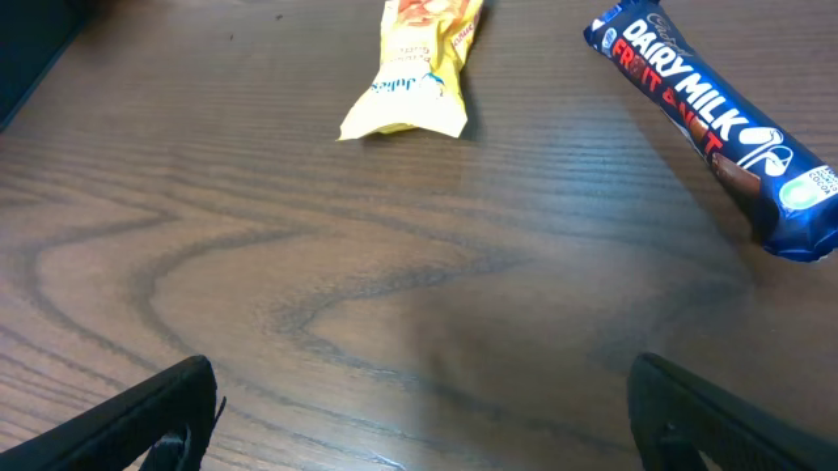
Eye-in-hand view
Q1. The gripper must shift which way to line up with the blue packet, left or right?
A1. My answer: right.

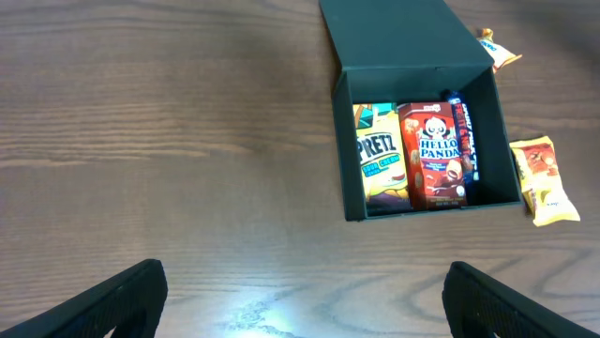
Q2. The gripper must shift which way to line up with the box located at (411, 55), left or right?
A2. My answer: right.

